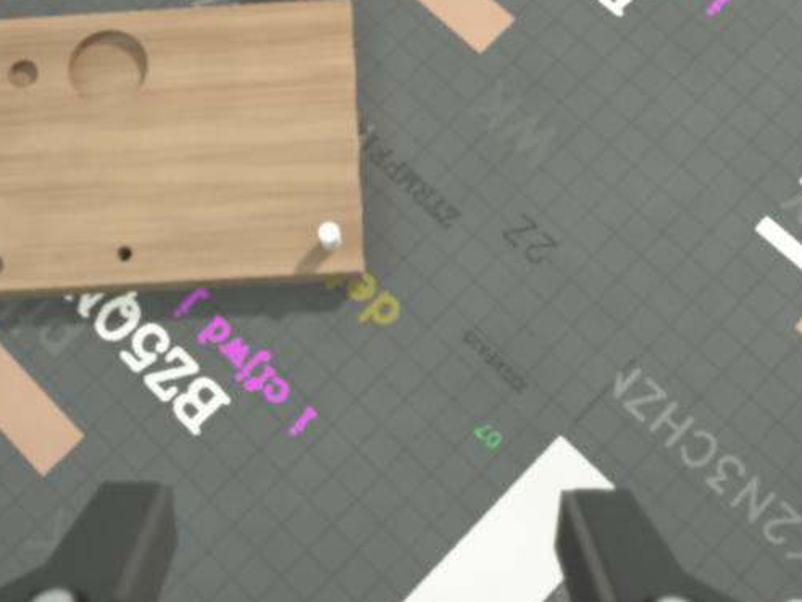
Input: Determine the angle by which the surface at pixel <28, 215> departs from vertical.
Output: approximately 90 deg
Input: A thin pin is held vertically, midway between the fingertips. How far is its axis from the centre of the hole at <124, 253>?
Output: approximately 117mm
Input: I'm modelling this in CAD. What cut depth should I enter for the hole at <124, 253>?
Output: approximately 10mm
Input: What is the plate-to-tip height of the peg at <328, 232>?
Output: approximately 11mm
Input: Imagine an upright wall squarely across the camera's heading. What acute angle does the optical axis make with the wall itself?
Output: approximately 12 deg
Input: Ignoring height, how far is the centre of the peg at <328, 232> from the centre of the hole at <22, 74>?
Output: approximately 127mm
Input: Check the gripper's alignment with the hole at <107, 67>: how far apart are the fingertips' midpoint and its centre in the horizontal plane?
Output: approximately 175mm
